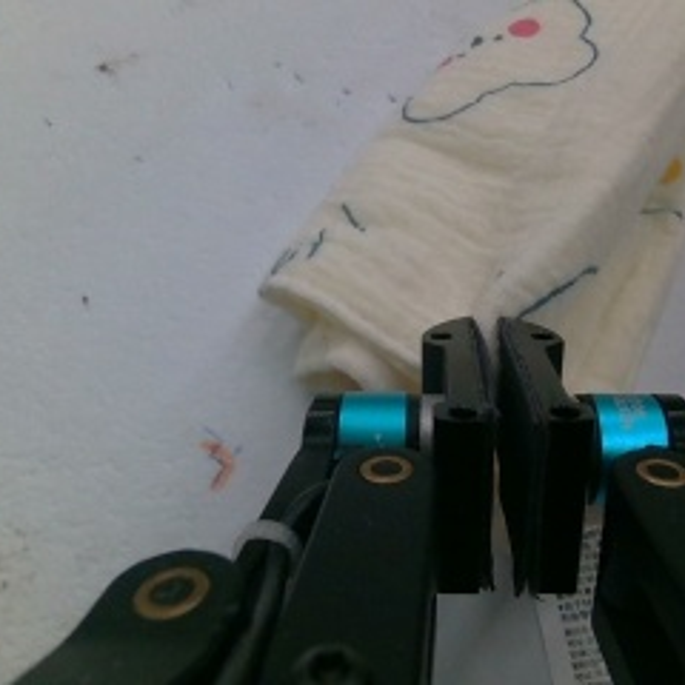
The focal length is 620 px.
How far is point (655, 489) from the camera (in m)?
0.07
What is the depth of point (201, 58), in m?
0.20
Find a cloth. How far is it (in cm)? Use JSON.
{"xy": [503, 212], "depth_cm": 13.4}
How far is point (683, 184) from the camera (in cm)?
17.3
